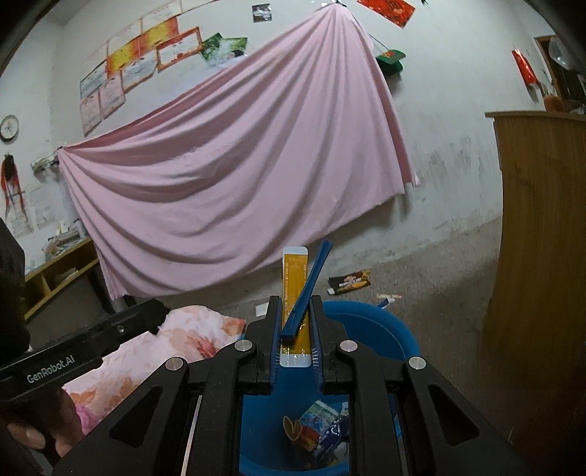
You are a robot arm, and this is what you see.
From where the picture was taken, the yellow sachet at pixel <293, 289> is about 5 inches away.
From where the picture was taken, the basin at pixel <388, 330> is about 10 inches away.
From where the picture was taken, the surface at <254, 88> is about 33 inches away.
